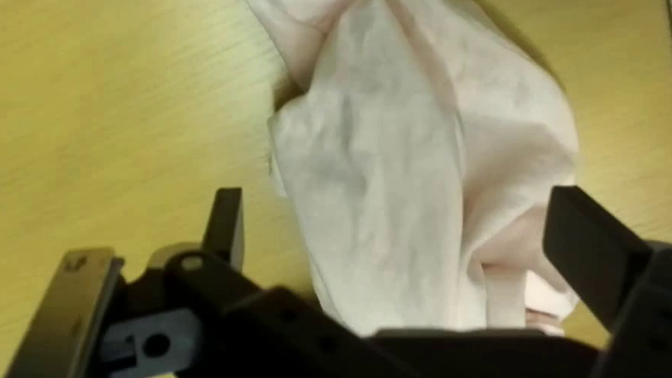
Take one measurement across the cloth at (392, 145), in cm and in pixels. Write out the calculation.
Physical span ≈ 18.0 cm
Edge pixels: (272, 167), (571, 114)
Span in the image = sqrt((571 - 272)^2 + (167 - 114)^2) = 304 px
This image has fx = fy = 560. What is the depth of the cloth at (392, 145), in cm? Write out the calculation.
Distance from the camera = focal length * physical span / span in the image = 560 * 18.0 / 304 = 33.2 cm
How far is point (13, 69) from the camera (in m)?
0.350
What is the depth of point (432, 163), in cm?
31.5
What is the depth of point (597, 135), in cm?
35.5
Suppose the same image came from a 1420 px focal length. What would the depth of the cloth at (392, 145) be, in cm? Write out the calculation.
Distance from the camera = focal length * physical span / span in the image = 1420 * 18.0 / 304 = 84.1 cm
